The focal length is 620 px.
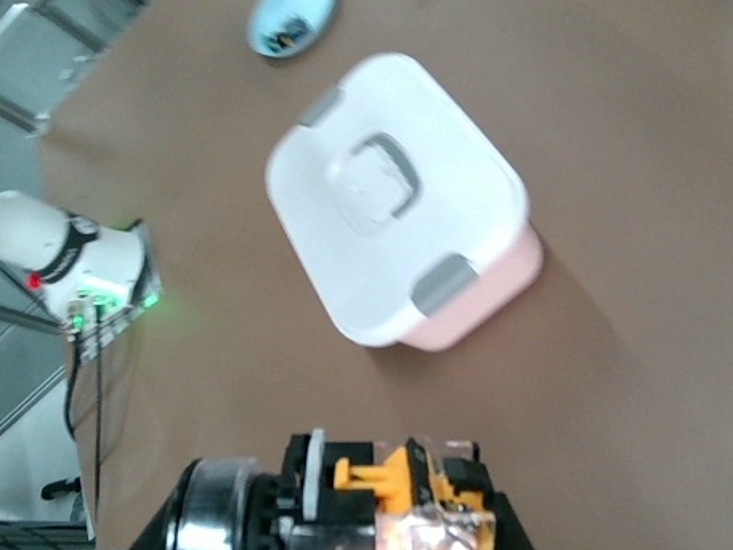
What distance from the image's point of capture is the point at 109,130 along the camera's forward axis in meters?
1.380

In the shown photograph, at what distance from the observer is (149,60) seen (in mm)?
1394

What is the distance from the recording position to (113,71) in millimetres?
1474

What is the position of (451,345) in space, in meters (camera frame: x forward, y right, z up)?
(0.736, 0.101, -0.084)

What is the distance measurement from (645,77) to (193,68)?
2.953 ft

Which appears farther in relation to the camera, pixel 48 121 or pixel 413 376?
pixel 48 121

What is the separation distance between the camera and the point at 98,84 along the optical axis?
58.88 inches

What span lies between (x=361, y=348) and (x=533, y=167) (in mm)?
315

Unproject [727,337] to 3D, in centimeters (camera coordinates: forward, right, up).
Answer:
(57.8, 34.5, -6.0)

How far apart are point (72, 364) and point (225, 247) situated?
0.376 m

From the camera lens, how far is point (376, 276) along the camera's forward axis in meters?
0.641

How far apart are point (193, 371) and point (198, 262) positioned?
191 millimetres

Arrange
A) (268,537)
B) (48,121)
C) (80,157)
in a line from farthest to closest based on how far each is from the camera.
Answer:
(48,121)
(80,157)
(268,537)

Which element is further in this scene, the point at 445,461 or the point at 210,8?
the point at 210,8

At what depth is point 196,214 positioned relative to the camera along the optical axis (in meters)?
1.104

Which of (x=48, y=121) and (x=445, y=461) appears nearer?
(x=445, y=461)

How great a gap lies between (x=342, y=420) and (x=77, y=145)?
1.032 metres

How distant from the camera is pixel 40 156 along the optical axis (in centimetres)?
153.0

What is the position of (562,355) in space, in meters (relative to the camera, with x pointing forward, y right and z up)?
(0.660, 0.211, -0.087)

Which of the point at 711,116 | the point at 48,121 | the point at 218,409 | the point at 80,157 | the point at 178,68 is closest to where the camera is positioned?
the point at 711,116

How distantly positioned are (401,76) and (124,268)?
644 mm

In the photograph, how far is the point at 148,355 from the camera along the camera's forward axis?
3.417 ft

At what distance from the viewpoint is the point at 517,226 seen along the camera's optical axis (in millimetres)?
582
